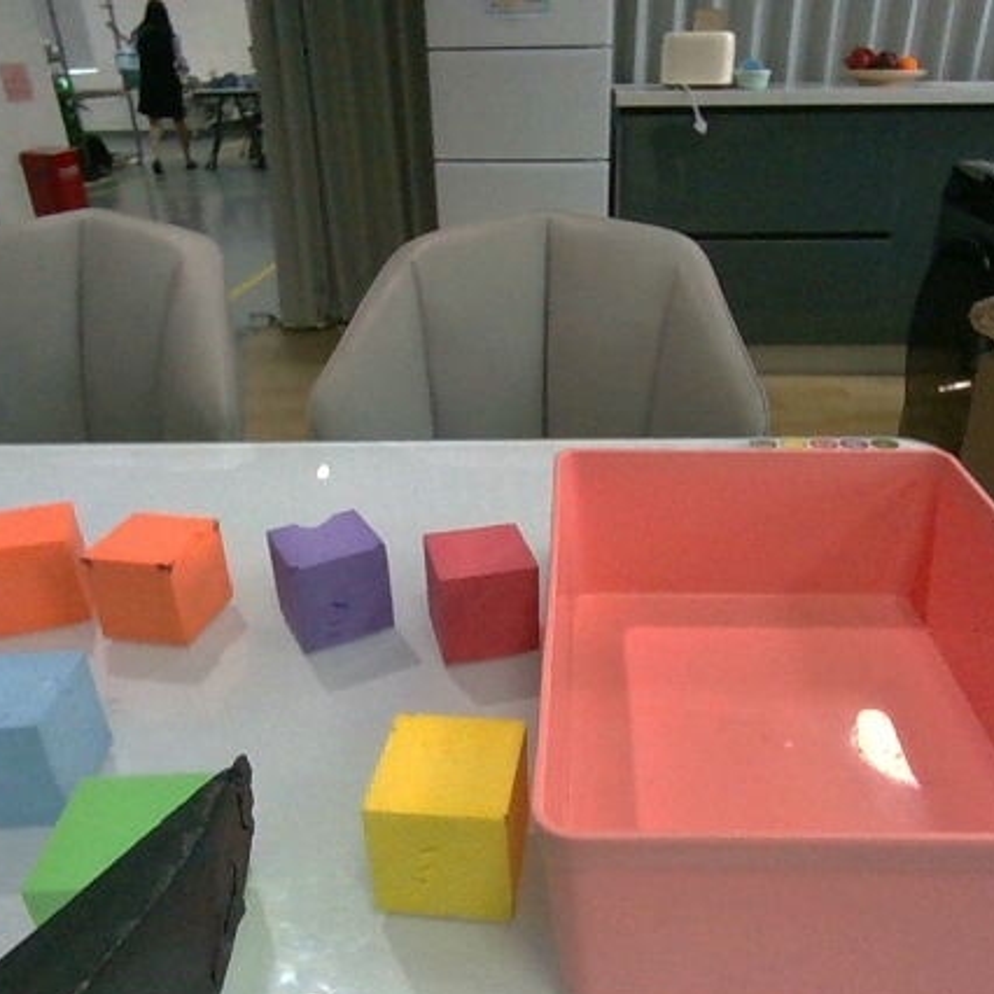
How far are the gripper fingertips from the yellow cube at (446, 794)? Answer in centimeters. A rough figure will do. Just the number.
29
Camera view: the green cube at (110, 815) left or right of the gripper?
left
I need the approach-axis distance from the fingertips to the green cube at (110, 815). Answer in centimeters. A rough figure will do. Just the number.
19
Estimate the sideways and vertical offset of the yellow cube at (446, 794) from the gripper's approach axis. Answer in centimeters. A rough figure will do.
left by 4 and down by 20
